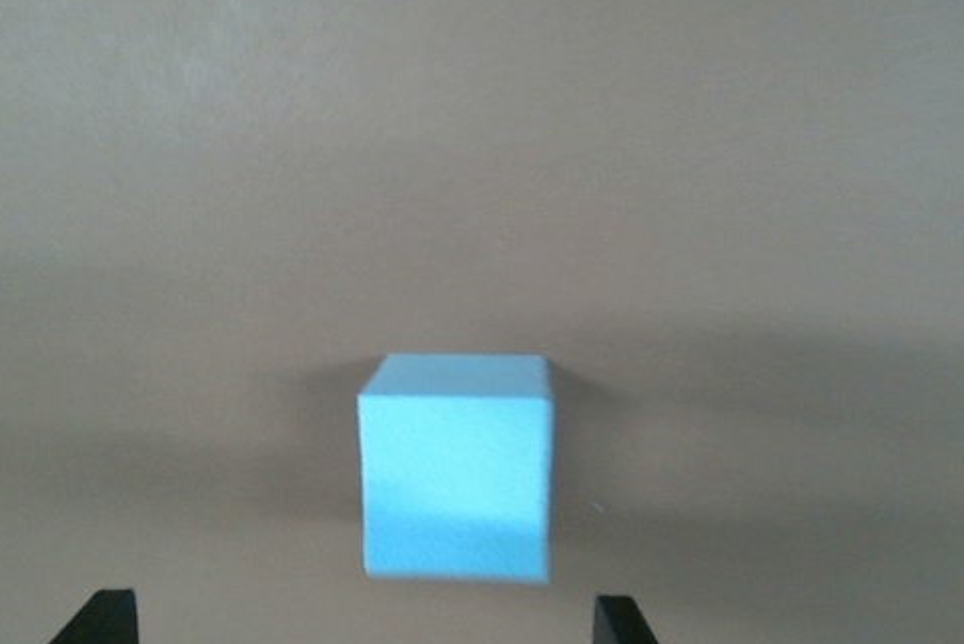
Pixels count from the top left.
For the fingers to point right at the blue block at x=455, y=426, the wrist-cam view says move up.
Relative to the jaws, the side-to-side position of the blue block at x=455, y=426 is 2 centimetres to the right.
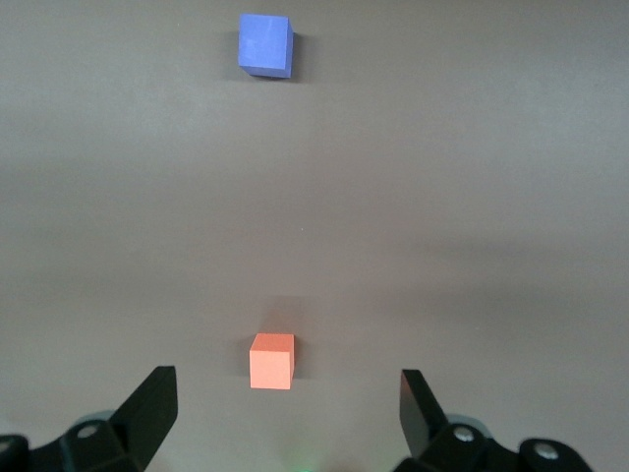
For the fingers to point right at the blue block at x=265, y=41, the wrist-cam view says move up.
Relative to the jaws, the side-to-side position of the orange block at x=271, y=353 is 5 centimetres to the left.
